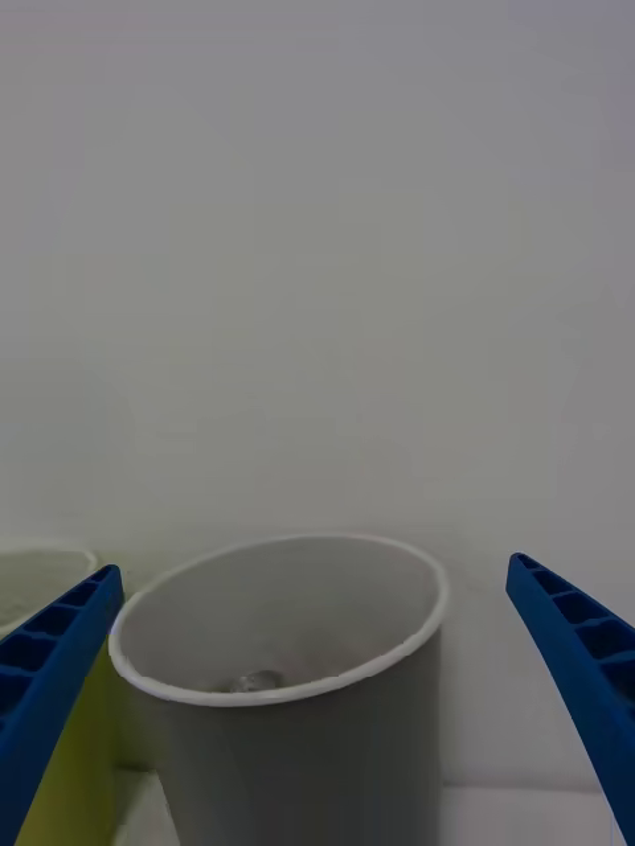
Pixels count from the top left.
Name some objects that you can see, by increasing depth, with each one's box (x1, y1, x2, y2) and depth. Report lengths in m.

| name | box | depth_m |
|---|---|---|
| gray cup | [110, 535, 448, 846] | 0.233 |
| small metal object | [229, 670, 284, 693] | 0.413 |

